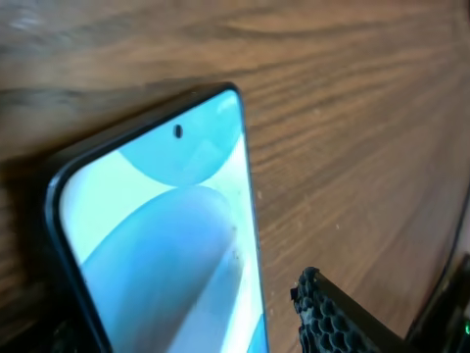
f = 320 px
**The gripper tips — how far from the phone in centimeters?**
2.9 cm.

